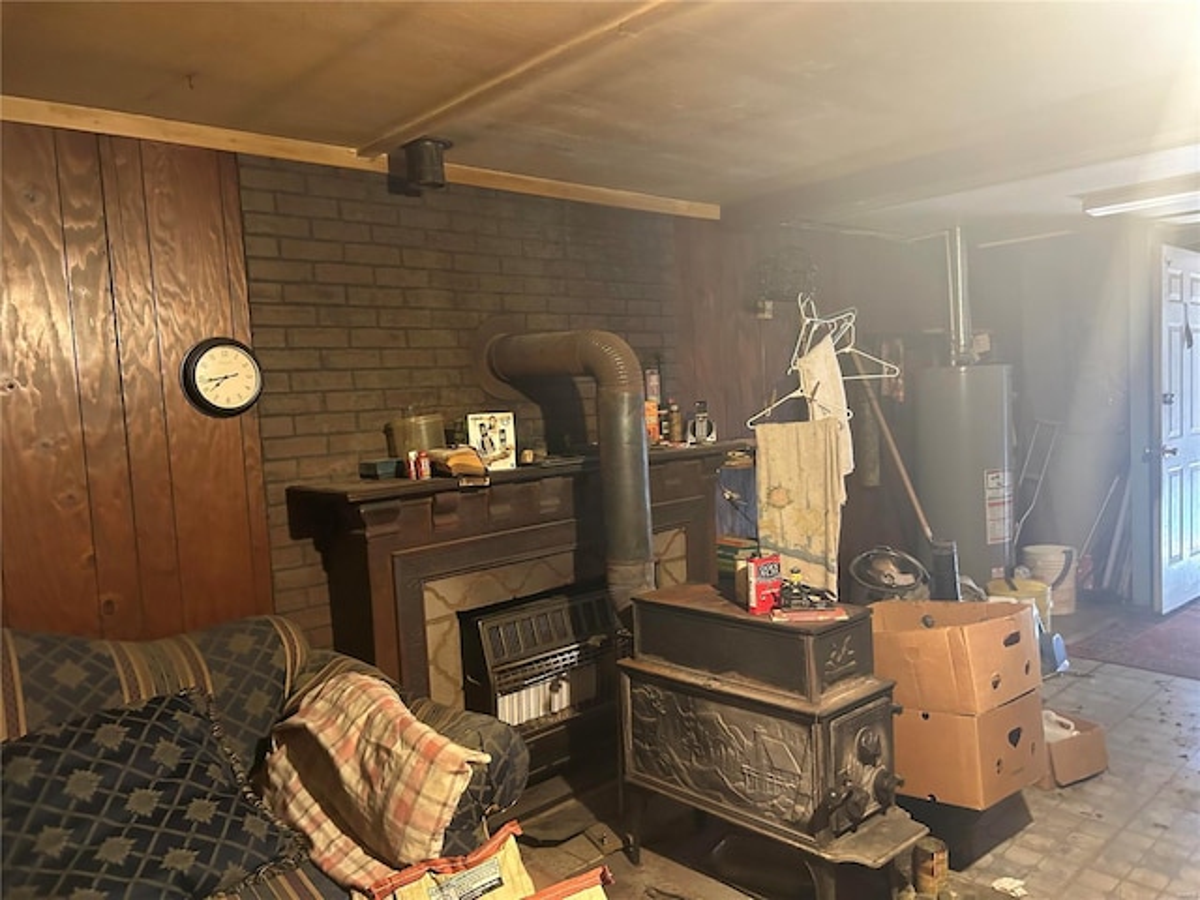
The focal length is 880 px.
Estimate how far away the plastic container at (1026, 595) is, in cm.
433.2
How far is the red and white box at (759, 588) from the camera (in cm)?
237.3
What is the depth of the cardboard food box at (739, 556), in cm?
389.3
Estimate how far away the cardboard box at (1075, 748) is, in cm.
303.5
